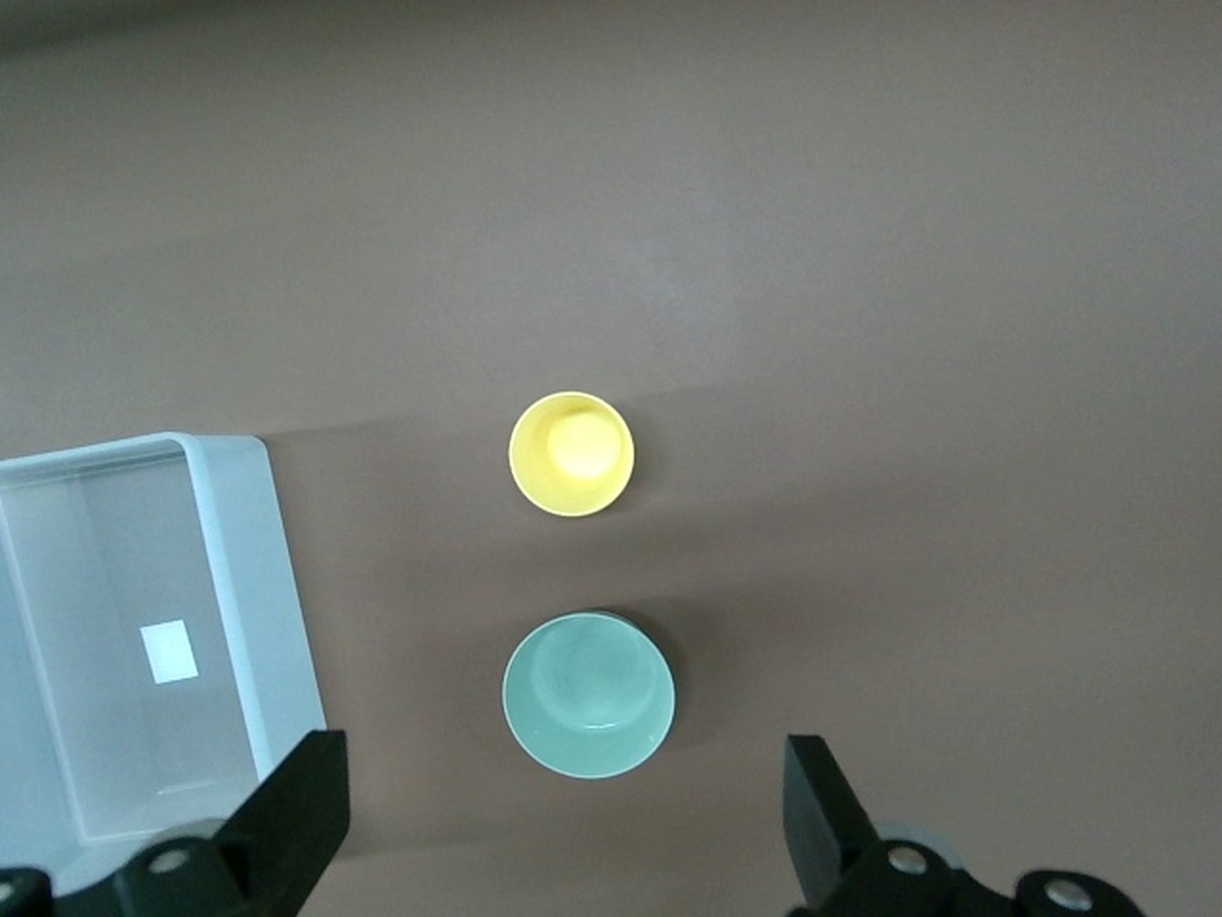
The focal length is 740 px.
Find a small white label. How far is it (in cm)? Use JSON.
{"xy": [168, 652], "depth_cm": 56.7}
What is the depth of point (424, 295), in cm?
53.0
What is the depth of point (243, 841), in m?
0.114
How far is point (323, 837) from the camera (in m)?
0.138
